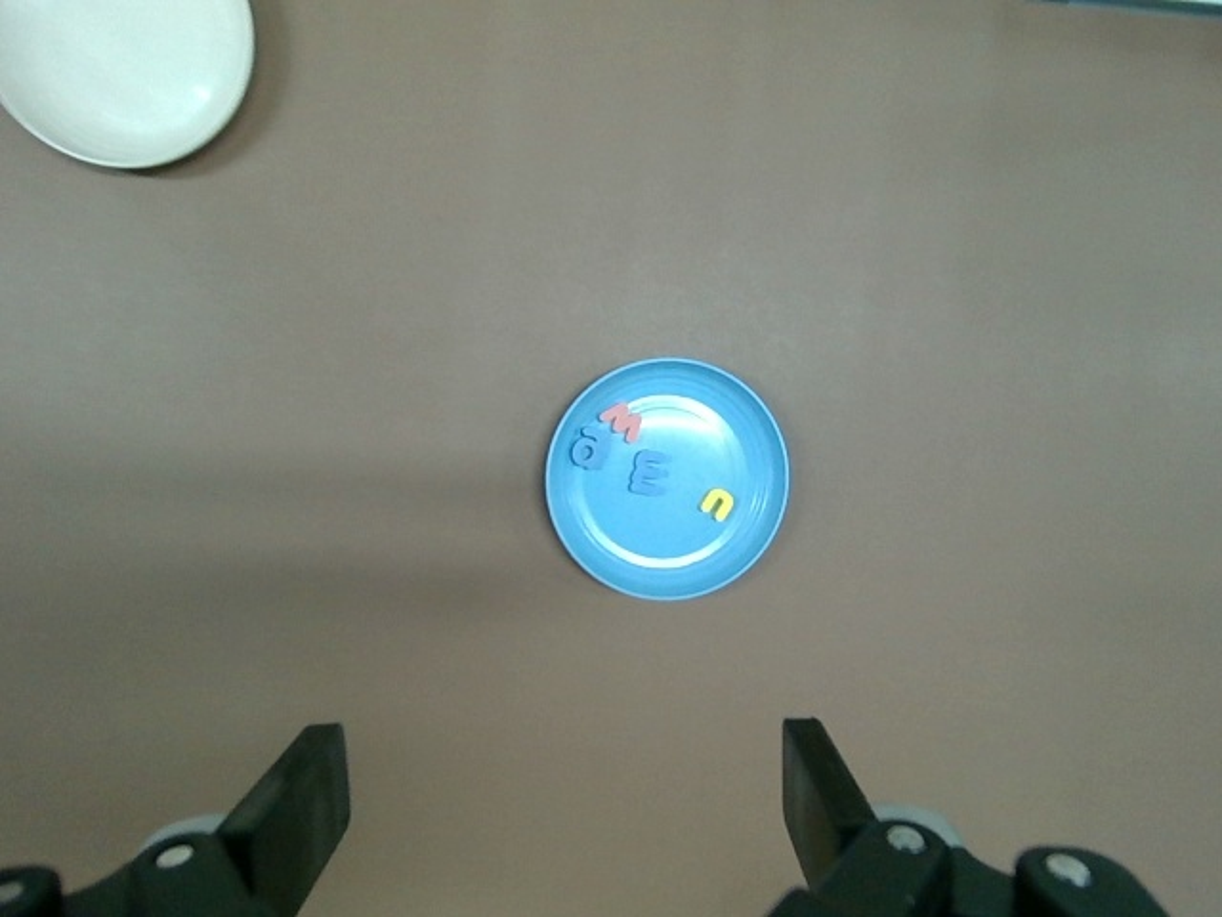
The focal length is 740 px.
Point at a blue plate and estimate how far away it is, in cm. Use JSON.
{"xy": [669, 463], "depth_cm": 61.0}
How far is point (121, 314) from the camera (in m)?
0.583
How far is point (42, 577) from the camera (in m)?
0.599
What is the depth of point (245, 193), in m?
0.579
